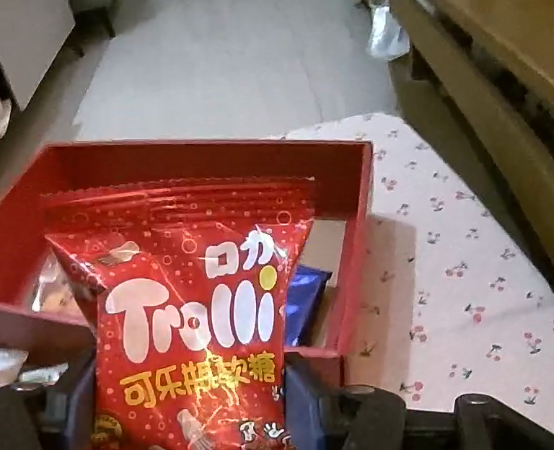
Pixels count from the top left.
the red Trolli gummy bag located at (x=184, y=306) camera distance: 13.7 cm
point-to-point distance the red Trolli gummy bag located at (x=184, y=306)–the spot at (x=174, y=111): 114.6 cm
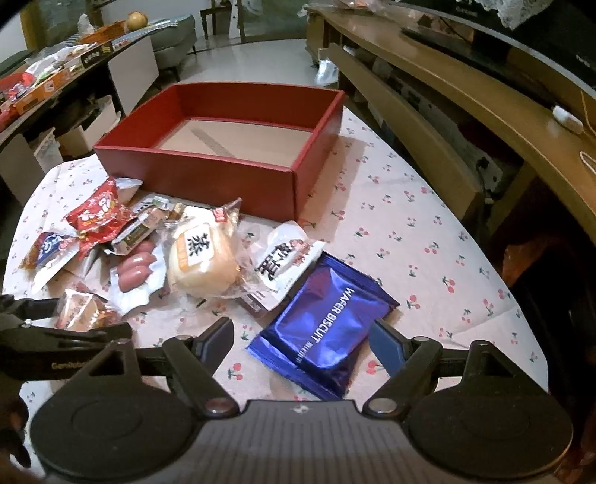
the wooden bench located at (x=447, y=112) camera distance: 33.1 cm
point-to-point distance the blue wafer biscuit pack located at (x=320, y=335)–the empty red box located at (x=201, y=175): 18.7 cm
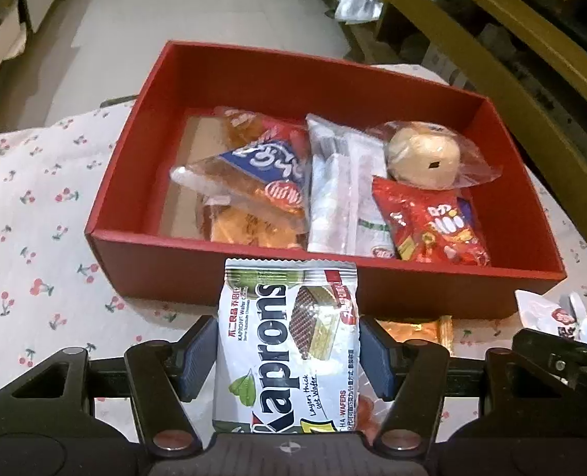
the wrapped bun located at (x=424, y=156) camera distance: 26.7 cm
point-to-point distance the wafer packet located at (x=289, y=354)–the red snack bag located at (x=434, y=224): 15.8 cm
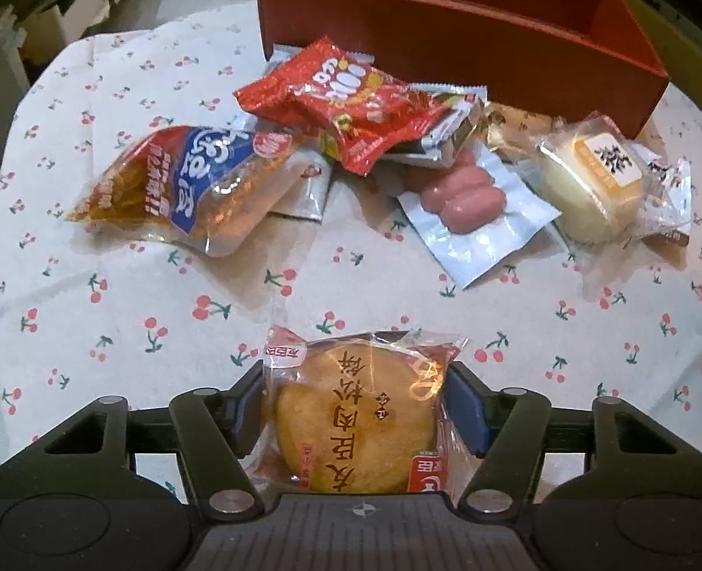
the red packet located at (x=347, y=105) camera distance: 20.7 cm
point-to-point distance the orange-and-blue bag located at (x=189, y=187)–the pale bun located at (x=595, y=184): 19.7 cm
